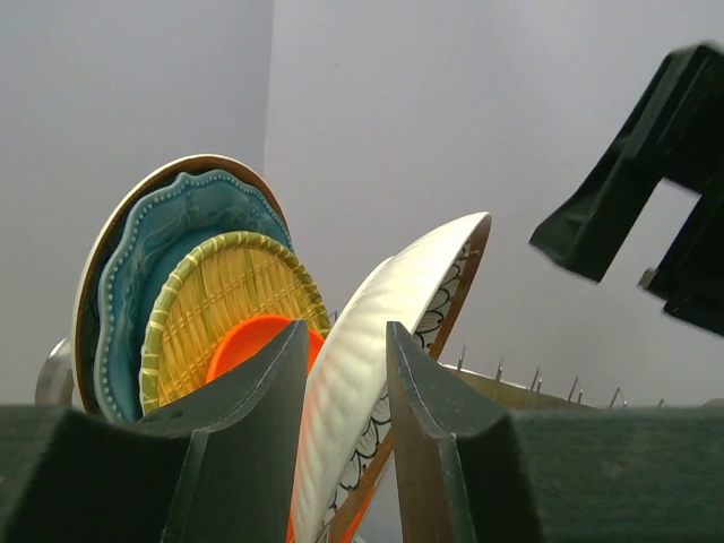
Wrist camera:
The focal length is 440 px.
Input: Let me know the depth of the brown-rimmed white plate located at [390, 300]. In cm, please. Number only.
Output: 16.0
Input: How far is the surface at [519, 140] from where the picture was taken (cm)? Number only.
Output: 45.2
Input: I'd like to know which is nearer the camera: the surface at [398, 24] or the orange plate located at [247, 339].
Output: orange plate located at [247, 339]
Input: Work out whether the teal scalloped plate located at [170, 255] or the surface at [332, 269] is the more distant one.
Output: surface at [332, 269]
Input: How far does the camera sit from the woven yellow plate located at [226, 300] (cm)? Number only.
Output: 27.7
Input: What's the z-distance of the surface at [52, 390] from the camera (cm)? Number only.
Output: 24.0
Input: Kindly provide the distance between the orange plate located at [247, 339] and the surface at [519, 140]. In cm, please. Number only.
Output: 34.0
Input: Say whether the surface at [318, 328] sits closer to the lens than the surface at [283, 428] does.
Output: No.
